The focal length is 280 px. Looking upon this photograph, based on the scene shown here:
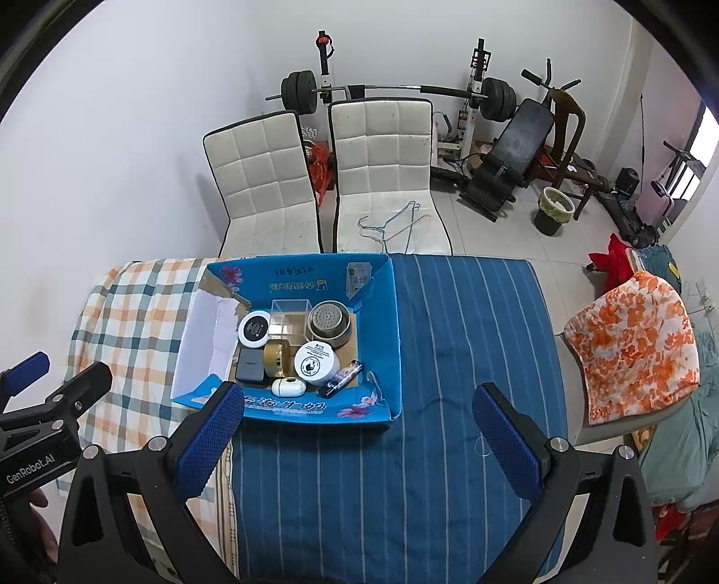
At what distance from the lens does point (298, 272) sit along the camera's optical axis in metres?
0.469

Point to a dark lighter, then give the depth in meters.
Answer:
(340, 380), 0.427 meters

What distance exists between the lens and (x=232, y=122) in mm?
1239

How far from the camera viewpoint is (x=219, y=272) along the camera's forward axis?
1.535 feet

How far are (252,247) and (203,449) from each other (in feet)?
3.600

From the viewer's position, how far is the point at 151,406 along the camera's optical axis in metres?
0.437

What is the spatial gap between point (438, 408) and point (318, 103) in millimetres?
1948

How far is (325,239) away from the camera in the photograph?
45.71 inches

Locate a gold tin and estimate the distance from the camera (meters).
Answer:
[277,357], 0.421 meters

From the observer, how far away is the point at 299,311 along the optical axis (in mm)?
505

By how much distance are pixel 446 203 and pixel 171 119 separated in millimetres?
1692

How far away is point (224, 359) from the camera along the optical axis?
0.472 meters

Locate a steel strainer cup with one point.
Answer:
[329, 322]

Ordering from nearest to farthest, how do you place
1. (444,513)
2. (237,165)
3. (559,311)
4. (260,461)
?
(444,513) < (260,461) < (237,165) < (559,311)

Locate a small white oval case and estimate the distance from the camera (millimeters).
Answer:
(288, 387), 419 millimeters

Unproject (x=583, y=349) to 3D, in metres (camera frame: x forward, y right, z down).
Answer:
(0.680, 0.748, 0.148)

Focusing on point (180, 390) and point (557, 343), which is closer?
point (180, 390)

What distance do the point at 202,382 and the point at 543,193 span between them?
197.6 centimetres

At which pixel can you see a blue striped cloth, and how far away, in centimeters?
[472,351], 47.0 centimeters

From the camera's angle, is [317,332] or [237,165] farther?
[237,165]

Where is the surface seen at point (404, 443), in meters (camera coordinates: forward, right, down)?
(0.401, 0.076, 0.222)

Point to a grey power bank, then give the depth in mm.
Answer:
[250, 365], 443 mm

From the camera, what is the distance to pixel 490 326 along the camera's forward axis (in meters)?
0.488
